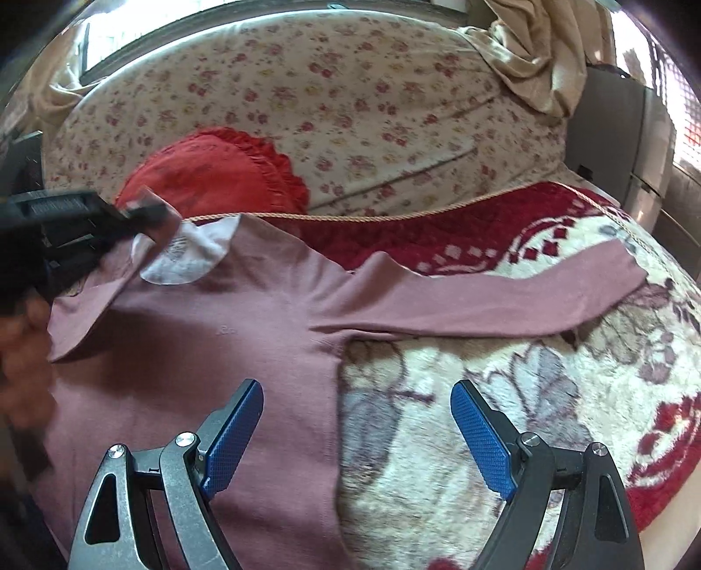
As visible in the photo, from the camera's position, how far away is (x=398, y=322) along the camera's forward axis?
0.787 feet

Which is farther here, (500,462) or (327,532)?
(327,532)

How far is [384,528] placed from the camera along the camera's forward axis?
0.413ft

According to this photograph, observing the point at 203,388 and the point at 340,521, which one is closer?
the point at 340,521

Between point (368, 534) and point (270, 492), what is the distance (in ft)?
0.215

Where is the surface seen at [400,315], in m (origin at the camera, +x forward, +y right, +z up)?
(0.255, 0.046, -0.005)

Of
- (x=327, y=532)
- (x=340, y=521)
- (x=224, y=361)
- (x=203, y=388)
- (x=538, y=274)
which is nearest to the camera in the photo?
(x=327, y=532)

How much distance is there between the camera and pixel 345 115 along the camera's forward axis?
434mm

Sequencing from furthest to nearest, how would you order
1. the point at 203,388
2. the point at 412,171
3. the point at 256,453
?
the point at 412,171, the point at 203,388, the point at 256,453

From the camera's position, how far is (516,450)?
2.51 inches

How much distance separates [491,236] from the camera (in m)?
0.359

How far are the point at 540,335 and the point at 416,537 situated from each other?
213mm

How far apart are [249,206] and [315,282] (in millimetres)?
155

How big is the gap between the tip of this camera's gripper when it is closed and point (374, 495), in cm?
8.4

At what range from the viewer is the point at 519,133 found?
0.440m

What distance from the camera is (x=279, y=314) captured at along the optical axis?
0.259 metres

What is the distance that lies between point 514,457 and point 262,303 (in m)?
0.259

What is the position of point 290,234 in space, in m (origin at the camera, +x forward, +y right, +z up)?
(0.342, -0.082, 0.101)

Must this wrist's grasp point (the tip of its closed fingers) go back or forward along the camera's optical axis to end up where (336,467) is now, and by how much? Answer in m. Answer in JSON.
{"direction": "forward", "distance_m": 0.021}

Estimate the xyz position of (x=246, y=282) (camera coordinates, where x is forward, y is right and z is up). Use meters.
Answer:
(0.290, -0.121, 0.033)

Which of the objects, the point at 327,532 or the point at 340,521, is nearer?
the point at 327,532

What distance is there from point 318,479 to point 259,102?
58.5 centimetres

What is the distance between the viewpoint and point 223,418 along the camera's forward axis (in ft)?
0.270

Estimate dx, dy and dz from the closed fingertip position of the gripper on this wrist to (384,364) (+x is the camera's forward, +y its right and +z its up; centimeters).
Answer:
(8.8, 2.5, -0.7)

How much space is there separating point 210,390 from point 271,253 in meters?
0.183

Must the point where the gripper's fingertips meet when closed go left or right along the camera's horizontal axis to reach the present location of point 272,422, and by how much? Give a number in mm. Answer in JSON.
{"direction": "left", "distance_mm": 57}

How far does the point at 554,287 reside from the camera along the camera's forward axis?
0.261 metres
